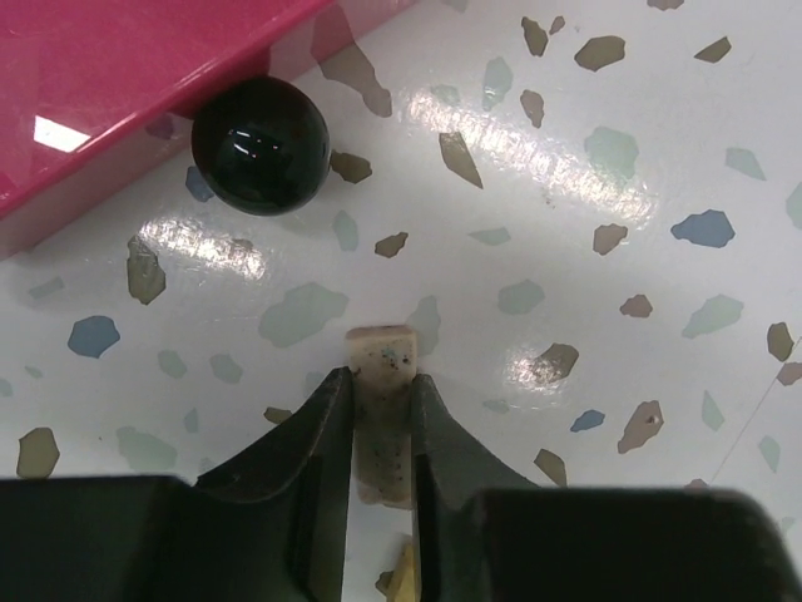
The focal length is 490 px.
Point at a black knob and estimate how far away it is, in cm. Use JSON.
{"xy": [260, 137], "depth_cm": 10.0}
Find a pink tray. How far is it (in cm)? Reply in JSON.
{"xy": [95, 72], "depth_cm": 12.2}
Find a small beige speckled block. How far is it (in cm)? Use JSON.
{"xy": [382, 351], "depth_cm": 14.2}
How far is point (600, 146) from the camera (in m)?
0.139
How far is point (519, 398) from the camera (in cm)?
15.7
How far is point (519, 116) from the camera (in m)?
0.136
